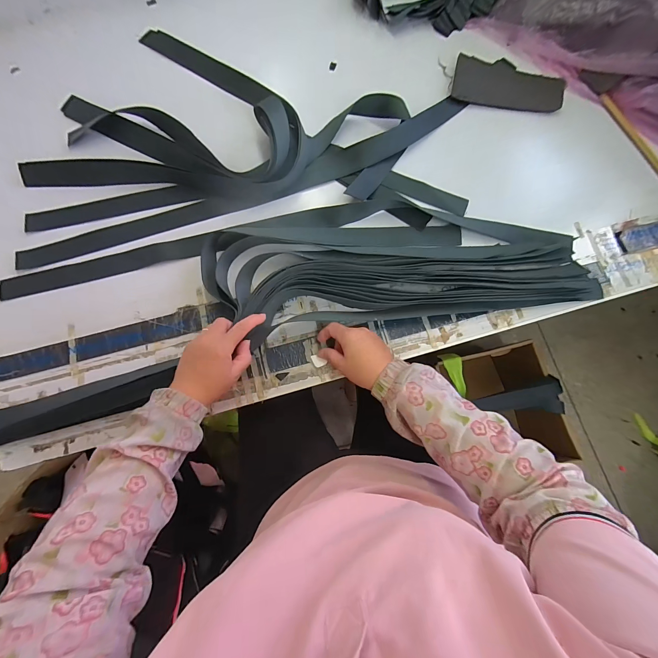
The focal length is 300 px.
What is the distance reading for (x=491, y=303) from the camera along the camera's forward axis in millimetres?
495

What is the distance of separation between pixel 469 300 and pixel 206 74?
0.66m

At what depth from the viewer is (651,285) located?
510mm

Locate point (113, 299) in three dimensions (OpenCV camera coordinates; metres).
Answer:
(-0.350, -0.047, 0.491)

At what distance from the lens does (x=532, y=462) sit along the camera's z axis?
30.3 centimetres

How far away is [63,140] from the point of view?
0.54 m

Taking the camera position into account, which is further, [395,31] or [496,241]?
[395,31]

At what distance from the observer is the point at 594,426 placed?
115.5 centimetres

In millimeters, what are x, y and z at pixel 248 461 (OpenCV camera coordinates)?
(-147, 241, 548)

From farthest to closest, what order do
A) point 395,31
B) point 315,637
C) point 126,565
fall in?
point 395,31 → point 126,565 → point 315,637

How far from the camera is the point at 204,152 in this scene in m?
0.52

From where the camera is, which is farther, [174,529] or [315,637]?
[174,529]

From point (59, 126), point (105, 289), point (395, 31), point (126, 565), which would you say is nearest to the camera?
point (126, 565)

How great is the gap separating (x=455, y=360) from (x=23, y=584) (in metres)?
0.95

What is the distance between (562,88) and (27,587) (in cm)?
99.4

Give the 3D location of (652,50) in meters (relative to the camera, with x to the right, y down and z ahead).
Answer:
(0.544, -0.467, 0.507)

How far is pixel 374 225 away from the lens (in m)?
0.53

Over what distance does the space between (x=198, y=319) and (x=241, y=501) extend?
12.71 inches

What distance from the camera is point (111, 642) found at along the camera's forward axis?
22.7cm

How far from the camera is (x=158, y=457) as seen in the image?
32.1cm

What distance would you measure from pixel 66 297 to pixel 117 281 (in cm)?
9.1

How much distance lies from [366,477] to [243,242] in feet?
1.29
